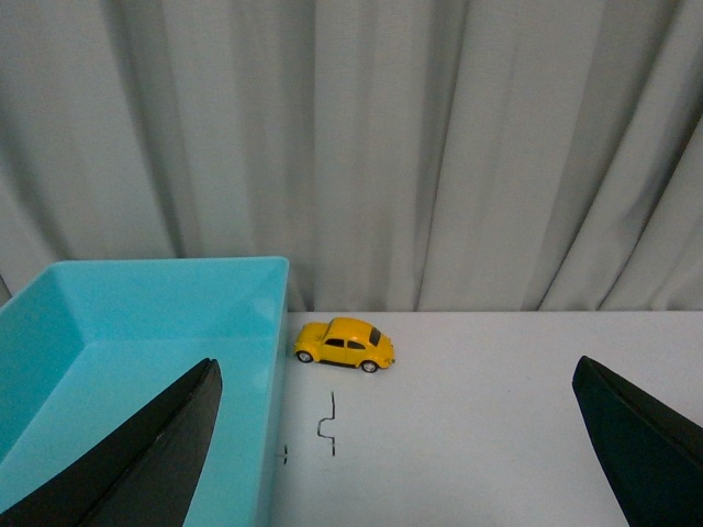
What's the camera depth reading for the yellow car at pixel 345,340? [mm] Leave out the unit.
443
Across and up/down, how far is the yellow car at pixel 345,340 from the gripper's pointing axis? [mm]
left: 14; down: 214
